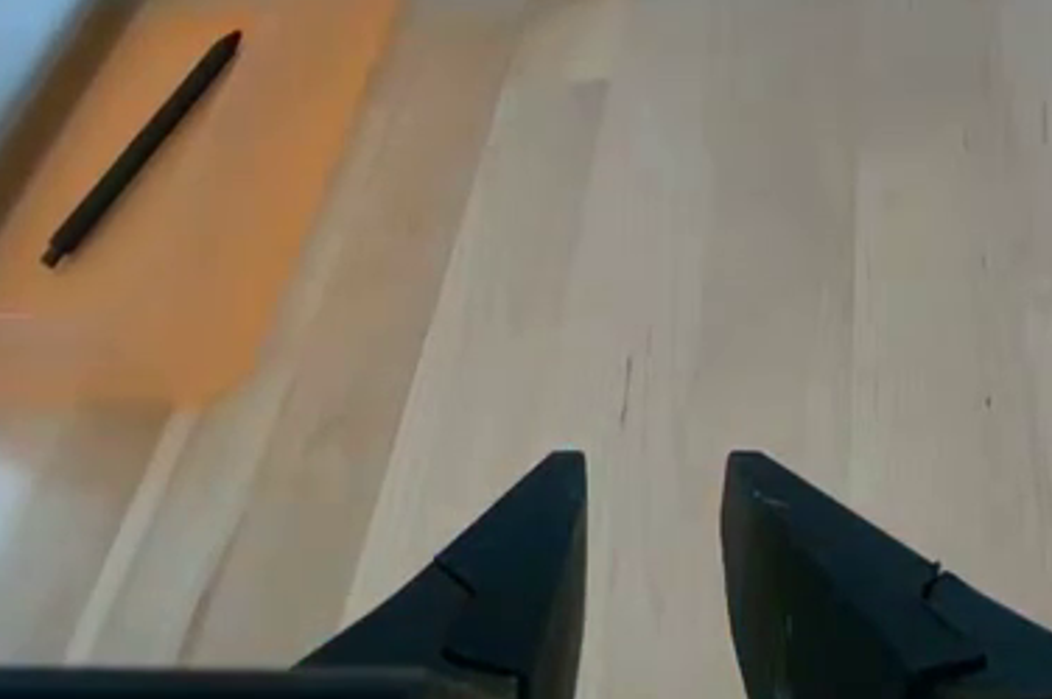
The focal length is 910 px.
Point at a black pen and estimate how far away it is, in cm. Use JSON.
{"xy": [74, 233], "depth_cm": 39.0}
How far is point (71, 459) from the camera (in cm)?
32.9
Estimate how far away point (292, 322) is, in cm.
33.6
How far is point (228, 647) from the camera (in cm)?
27.0
